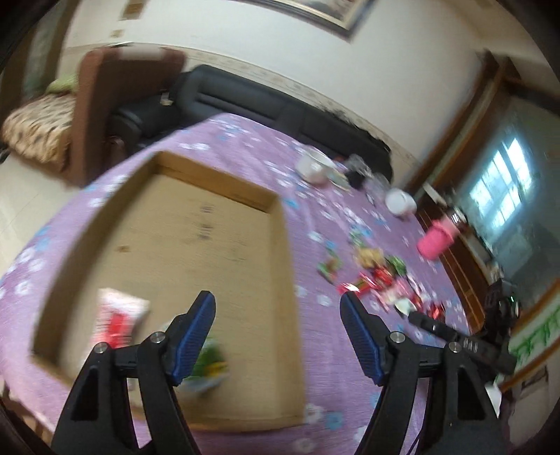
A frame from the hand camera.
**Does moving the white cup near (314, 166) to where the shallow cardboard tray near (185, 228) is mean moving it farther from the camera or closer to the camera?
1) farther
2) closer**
2

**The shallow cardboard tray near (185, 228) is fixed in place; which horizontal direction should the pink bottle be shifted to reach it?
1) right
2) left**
2

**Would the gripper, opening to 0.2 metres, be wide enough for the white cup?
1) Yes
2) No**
1

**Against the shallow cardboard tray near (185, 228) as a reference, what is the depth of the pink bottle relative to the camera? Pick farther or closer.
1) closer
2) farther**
2

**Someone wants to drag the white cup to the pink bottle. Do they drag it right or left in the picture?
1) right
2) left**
1

